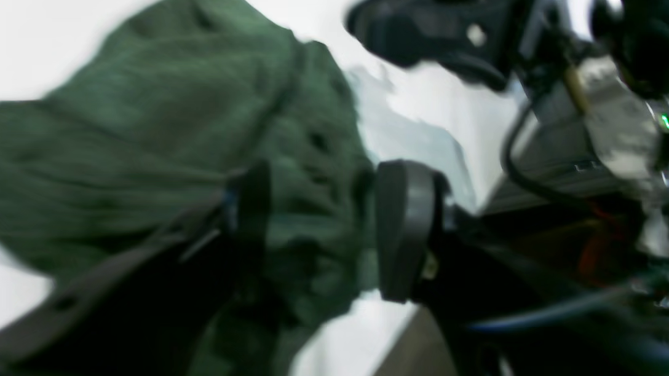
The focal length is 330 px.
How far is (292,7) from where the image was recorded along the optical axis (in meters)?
0.268

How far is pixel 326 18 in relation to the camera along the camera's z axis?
0.288 meters

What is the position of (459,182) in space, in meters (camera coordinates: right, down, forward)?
(0.129, -0.006, 0.347)

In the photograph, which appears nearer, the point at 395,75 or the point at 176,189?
the point at 176,189

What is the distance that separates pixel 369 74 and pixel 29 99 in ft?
0.776

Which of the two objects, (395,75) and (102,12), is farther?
(395,75)

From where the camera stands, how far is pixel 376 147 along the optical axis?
0.284m

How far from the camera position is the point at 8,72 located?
0.147 metres

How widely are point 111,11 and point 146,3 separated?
1.9cm

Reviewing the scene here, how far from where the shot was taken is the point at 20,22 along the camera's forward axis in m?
0.154

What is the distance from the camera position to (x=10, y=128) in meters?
0.126

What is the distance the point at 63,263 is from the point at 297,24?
0.224 metres

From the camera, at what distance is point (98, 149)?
0.454 feet

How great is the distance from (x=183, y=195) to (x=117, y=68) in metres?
0.065

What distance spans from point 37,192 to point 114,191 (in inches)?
0.95

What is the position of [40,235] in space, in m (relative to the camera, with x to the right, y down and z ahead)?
(-0.111, 0.018, 0.124)

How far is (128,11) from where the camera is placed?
182mm

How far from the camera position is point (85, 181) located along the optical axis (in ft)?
0.425

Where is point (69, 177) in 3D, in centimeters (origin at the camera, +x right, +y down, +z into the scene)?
(-10.2, -0.4, 12.7)

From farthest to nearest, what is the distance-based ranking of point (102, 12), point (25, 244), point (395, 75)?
point (395, 75), point (102, 12), point (25, 244)

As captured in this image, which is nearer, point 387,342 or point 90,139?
point 90,139

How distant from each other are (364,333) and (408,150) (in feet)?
0.539

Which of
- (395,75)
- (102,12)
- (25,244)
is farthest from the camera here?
(395,75)
